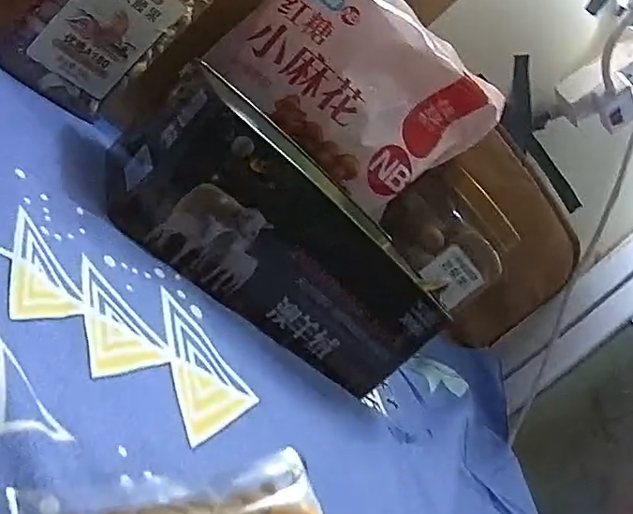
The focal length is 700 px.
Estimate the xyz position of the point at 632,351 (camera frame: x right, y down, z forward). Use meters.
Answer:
(0.379, 0.092, 0.766)

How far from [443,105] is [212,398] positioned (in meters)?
0.379

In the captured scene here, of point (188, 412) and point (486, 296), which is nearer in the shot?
point (188, 412)

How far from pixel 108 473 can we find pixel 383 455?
0.237 meters

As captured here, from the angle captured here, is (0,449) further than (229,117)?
No

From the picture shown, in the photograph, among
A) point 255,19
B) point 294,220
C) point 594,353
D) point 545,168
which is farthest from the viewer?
point 594,353

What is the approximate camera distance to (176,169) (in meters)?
0.334

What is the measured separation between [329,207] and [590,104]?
16.06 inches

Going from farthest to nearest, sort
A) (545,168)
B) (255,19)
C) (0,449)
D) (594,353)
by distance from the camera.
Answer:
(594,353) → (545,168) → (255,19) → (0,449)

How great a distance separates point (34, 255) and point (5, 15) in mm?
261

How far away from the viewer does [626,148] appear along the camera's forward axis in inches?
29.84

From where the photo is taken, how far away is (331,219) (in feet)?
1.209

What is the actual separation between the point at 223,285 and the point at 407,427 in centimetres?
19.8

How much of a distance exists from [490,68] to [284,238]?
37.5 cm

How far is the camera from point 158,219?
0.342 meters

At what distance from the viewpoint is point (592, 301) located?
32.36 inches

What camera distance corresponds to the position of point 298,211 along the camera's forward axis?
36.2 centimetres

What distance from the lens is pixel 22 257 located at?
0.779 feet

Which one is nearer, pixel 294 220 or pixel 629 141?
pixel 294 220

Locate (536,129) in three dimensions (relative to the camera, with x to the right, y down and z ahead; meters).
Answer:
(0.230, -0.138, 0.696)

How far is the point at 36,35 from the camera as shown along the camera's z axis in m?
0.400

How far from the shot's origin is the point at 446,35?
608 mm

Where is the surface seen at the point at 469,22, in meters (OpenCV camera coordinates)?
(0.146, -0.218, 0.609)
